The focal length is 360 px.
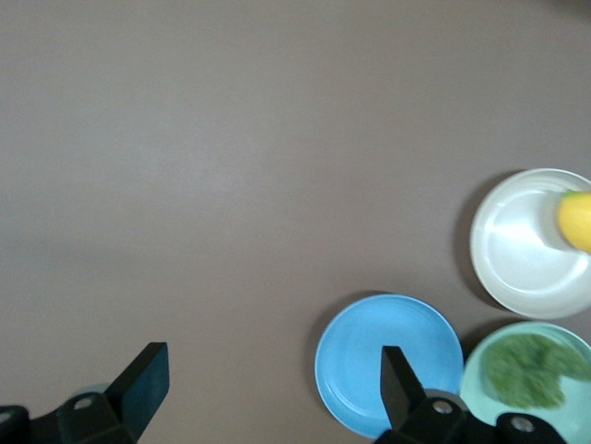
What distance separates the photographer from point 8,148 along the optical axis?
502 mm

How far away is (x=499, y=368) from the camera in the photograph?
484 mm

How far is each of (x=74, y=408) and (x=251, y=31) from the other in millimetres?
503

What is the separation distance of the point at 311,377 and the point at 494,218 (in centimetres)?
33.3

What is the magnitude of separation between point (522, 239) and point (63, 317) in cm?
64.6

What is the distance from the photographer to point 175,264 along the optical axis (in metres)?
0.50

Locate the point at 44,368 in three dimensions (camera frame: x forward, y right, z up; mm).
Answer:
(507, -355, -207)

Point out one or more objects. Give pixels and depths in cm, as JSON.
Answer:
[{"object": "mint plate", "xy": [477, 358], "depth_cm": 48.1}, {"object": "lemon", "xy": [577, 221], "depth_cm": 45.4}, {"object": "beige-white plate", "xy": [514, 250], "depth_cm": 48.7}, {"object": "lettuce", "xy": [527, 369], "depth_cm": 48.3}]

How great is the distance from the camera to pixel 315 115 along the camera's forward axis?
49.6 centimetres

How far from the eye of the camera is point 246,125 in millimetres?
498

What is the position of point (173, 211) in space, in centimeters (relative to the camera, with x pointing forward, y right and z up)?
(50.1, -16.9, 1.4)

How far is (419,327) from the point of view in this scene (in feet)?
1.60

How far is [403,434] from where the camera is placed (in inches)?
3.39

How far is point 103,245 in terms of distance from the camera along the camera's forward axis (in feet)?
1.65

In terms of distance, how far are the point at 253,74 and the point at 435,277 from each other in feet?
1.23
